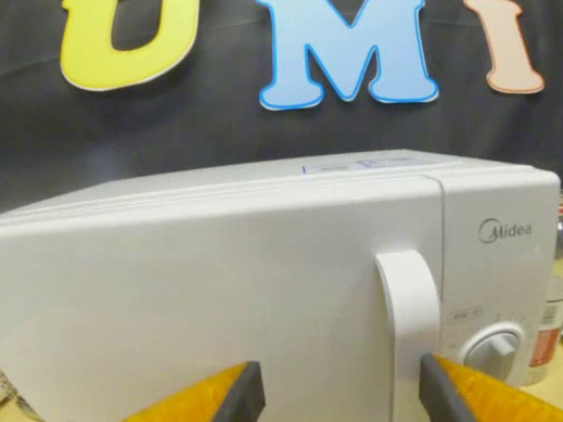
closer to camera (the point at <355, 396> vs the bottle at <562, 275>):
the point at <355, 396>
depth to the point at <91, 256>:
16 cm
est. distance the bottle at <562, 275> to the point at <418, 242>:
21 cm
